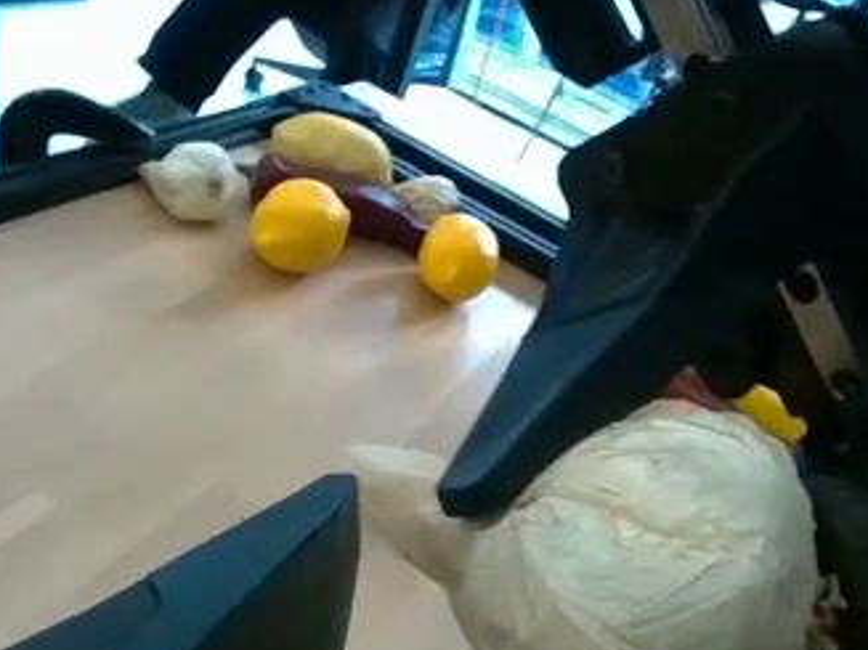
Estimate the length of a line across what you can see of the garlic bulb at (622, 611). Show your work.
True span ≈ 4.0 cm
Opposite edges: (465, 637), (824, 580)
Span in pixels = √((824 − 465)² + (637 − 580)²) = 363 px
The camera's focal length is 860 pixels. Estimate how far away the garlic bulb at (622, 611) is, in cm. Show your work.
Distance = focal length × true span ÷ span in pixels = 860 × 4.0 ÷ 363 = 9.5 cm
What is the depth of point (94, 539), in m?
0.323
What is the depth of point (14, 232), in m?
0.446
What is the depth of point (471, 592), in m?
0.098
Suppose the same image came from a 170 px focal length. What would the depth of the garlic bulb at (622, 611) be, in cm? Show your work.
Distance = focal length × true span ÷ span in pixels = 170 × 4.0 ÷ 363 = 1.9 cm
